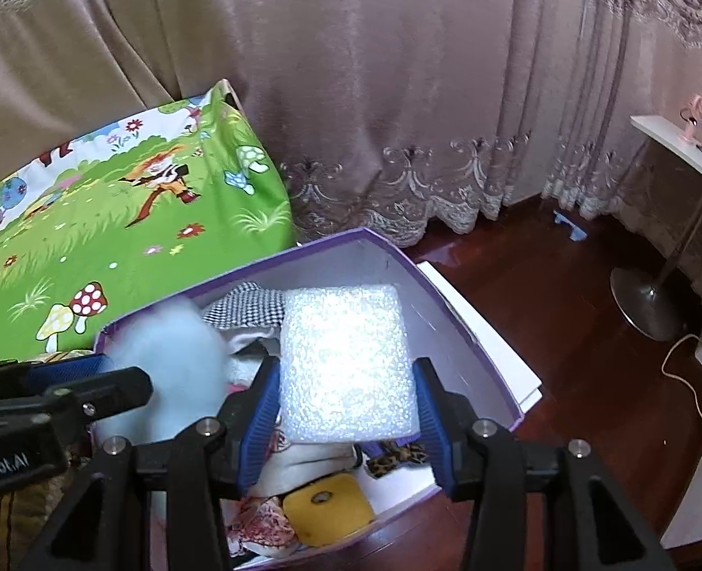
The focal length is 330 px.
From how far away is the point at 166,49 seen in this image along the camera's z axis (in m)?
0.507

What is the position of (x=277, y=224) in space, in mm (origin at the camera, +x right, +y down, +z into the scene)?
(-81, -68, 358)

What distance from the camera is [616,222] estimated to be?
4.027 feet

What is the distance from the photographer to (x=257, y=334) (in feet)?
0.877

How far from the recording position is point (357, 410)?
0.346 feet

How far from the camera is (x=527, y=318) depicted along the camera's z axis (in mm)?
1025

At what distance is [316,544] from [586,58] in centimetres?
158.2

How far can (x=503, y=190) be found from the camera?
1.121 meters

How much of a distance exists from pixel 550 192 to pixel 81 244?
5.655 ft

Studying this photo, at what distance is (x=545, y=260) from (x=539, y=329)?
1.233ft

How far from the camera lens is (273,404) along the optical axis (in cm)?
10.1

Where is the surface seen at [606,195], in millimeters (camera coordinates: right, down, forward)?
(1185, -406, 1160)

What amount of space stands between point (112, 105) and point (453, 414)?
2.864ft

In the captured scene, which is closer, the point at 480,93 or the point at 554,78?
the point at 480,93

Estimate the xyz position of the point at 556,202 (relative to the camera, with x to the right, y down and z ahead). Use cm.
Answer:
(103.0, -41.0, 139.2)

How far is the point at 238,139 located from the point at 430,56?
0.541 meters

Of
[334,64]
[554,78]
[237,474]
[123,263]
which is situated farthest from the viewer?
[554,78]

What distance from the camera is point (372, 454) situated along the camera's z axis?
27.8cm

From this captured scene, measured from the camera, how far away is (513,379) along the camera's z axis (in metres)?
0.336

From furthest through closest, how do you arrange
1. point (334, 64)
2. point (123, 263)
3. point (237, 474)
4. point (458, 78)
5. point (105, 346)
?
point (458, 78)
point (334, 64)
point (123, 263)
point (105, 346)
point (237, 474)

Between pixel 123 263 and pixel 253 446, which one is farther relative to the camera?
pixel 123 263

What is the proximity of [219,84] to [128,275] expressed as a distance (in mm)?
367

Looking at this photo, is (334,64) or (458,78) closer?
(334,64)
